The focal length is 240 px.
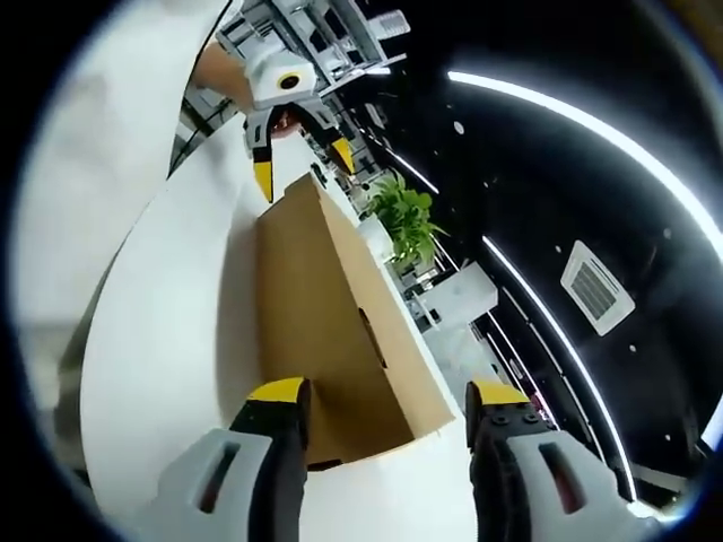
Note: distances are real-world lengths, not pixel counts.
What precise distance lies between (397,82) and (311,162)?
3858 millimetres

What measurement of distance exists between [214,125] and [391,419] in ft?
7.889

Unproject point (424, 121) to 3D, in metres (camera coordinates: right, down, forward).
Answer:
(0.805, -2.838, 3.678)

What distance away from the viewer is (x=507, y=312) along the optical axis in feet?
17.121

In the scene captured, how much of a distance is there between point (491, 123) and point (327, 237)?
314.3 centimetres

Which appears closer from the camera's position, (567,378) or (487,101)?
(487,101)

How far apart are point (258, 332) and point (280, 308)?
30 mm

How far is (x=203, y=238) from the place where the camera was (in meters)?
0.163

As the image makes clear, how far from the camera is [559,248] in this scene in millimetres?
2432

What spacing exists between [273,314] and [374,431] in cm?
12.5

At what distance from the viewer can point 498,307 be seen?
526.9cm

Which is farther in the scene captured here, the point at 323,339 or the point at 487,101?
the point at 487,101

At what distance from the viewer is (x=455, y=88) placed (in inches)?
91.71

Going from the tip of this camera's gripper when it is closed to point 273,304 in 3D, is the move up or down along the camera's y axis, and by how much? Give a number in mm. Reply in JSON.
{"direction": "up", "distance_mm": 31}

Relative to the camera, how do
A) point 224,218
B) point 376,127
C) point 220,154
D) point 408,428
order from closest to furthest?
1. point 408,428
2. point 224,218
3. point 220,154
4. point 376,127

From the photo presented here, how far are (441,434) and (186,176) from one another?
64.5 cm

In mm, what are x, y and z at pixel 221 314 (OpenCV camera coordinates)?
(-117, 29, 146)

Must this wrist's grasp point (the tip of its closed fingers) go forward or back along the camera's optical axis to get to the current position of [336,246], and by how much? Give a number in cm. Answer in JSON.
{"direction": "forward", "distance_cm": 5.7}

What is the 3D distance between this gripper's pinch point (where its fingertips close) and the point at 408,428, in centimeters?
3.8

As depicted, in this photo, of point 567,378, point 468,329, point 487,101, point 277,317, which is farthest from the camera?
point 567,378

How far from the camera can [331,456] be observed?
0.102 m

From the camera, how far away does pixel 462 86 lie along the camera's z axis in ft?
7.202

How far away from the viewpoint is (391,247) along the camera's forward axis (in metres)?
0.906

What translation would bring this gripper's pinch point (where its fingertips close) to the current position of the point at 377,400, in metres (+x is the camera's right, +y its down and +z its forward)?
(-0.013, 0.007, -0.021)

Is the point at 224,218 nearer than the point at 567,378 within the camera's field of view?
Yes

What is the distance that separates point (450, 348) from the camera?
117.5cm

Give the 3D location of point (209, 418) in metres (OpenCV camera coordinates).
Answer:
(-0.094, 0.079, 0.087)
